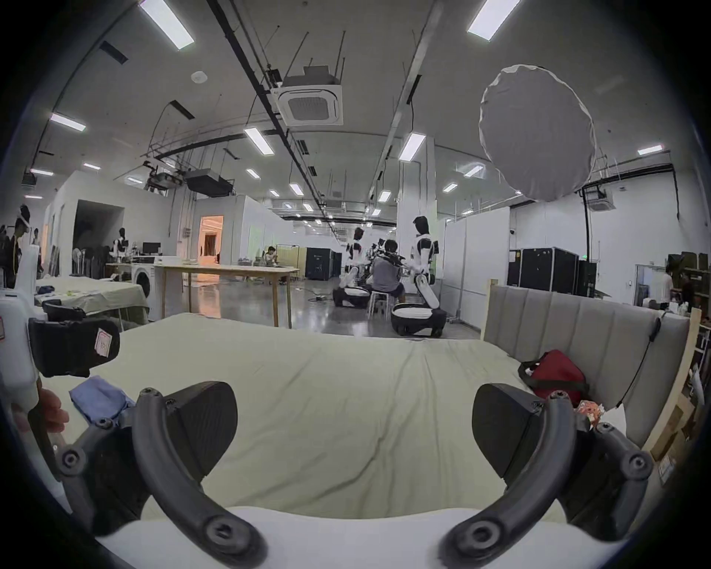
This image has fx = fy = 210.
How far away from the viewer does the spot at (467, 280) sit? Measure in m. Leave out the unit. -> 3.088
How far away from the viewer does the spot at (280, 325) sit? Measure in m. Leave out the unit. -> 2.701
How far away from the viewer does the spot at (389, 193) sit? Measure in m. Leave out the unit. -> 6.765
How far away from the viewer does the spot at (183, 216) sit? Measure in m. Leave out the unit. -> 5.599
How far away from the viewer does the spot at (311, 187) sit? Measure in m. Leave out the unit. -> 7.235
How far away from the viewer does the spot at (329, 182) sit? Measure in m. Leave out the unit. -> 8.311
